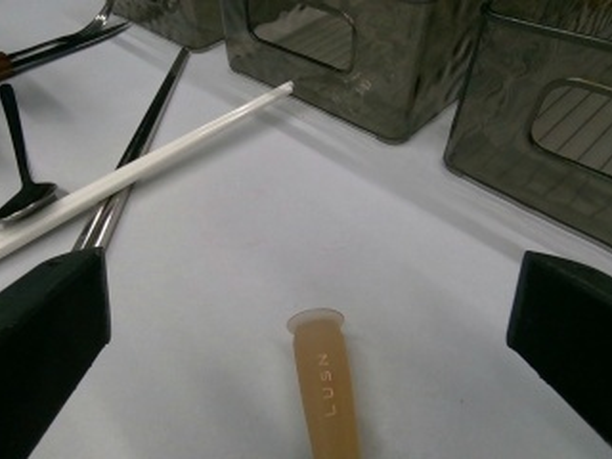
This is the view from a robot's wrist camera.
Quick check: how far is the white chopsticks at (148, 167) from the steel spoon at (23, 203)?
2.5 inches

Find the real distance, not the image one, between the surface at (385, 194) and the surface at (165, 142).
5.2 inches

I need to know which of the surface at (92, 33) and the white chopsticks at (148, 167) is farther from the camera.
the surface at (92, 33)

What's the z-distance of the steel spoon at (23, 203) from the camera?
7.7 inches

